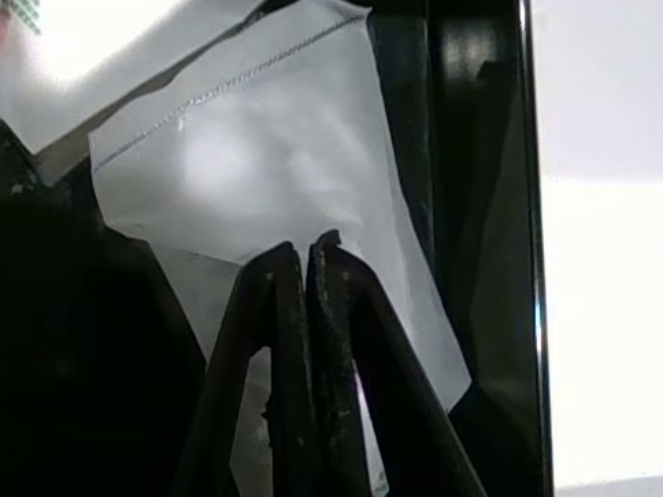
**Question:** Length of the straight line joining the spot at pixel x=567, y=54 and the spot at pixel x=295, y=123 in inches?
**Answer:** Roughly 10 inches

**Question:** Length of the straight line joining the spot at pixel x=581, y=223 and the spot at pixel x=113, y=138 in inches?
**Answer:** Roughly 10 inches

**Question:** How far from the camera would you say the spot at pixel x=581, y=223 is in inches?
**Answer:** Roughly 14 inches

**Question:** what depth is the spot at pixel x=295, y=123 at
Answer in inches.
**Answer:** Roughly 7 inches

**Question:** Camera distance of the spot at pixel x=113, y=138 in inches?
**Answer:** Roughly 6 inches

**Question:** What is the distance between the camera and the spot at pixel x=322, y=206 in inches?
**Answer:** Roughly 6 inches

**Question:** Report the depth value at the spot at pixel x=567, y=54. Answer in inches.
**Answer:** Roughly 15 inches

